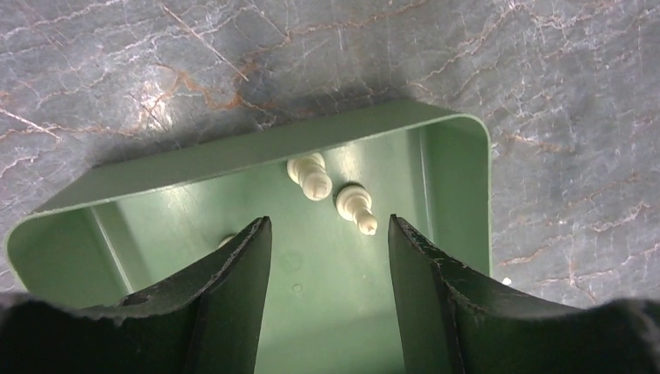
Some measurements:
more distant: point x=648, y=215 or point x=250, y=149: point x=648, y=215
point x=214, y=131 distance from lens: 18.6 cm
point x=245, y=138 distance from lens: 17.6 cm
